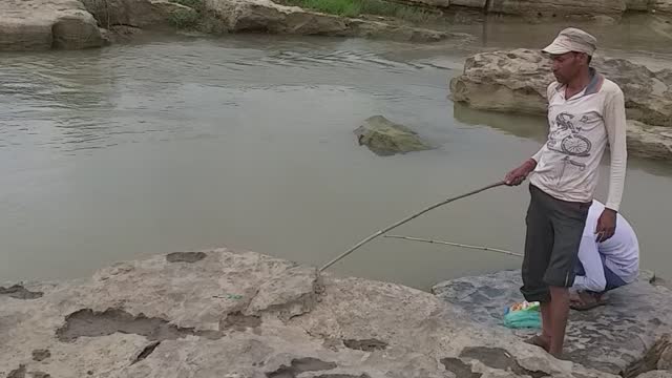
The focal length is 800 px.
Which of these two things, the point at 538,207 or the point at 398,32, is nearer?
the point at 538,207

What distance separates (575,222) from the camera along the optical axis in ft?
10.3

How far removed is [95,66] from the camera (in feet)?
31.8

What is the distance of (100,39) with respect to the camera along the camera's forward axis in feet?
35.9

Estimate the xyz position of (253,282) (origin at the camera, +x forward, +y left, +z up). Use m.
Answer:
(3.37, 0.35, -0.39)

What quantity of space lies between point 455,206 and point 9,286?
3101mm

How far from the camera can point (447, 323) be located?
3.14 metres

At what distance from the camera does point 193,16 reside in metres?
13.0

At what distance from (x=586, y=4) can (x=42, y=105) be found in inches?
512

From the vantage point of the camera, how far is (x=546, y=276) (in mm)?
3242

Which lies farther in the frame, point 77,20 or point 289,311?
point 77,20

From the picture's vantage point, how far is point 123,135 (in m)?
6.91

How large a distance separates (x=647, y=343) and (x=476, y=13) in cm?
1408

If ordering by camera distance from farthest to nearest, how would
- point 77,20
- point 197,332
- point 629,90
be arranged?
point 77,20 → point 629,90 → point 197,332

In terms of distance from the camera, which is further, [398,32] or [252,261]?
[398,32]

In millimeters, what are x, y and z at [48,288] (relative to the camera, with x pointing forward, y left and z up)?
(3430, 1226, -424)

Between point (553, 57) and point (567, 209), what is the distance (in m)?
0.59

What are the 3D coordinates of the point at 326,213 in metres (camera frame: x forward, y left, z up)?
(5.39, 0.07, -0.17)

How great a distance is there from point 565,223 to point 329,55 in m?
8.57

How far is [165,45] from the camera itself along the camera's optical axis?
11.5 meters

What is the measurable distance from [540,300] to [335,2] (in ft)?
38.0

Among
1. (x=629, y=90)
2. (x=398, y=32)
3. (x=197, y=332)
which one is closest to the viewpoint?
(x=197, y=332)

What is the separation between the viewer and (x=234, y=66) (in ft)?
33.4
